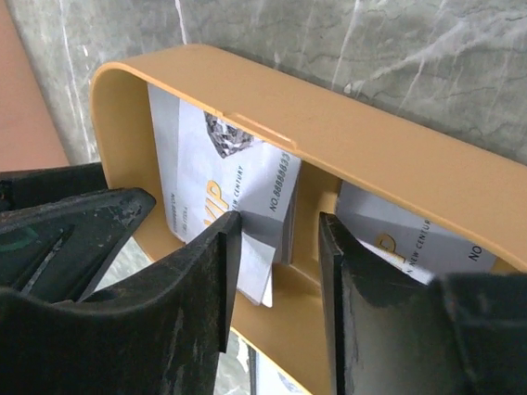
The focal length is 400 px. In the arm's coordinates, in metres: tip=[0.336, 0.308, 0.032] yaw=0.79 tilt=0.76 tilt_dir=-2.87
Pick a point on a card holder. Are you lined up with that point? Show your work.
Card holder: at (481, 195)
Spot straight below the gripper: (280, 221)
Offset right in the image ≈ 0.065 m
Offset up in the image ≈ 0.039 m
Image right, in the arm's axes = (cos(yaw), sin(yaw)) = (cos(0.79), sin(0.79)) = (0.704, 0.710)
Image up, in the arm's axes = (-sin(yaw), cos(yaw)) = (-0.710, 0.704)
Move = offset right · image right + offset up · image up = 0.065 · (0.704, 0.710) + 0.039 · (-0.710, 0.704) = (0.018, 0.074) m
New position = tip + move = (0.336, 0.308) + (0.018, 0.074) = (0.354, 0.382) m
Length of the move = √(0.018² + 0.074²) = 0.076 m
Lined up (within 0.02 m)? 0.076 ≥ 0.02, so no
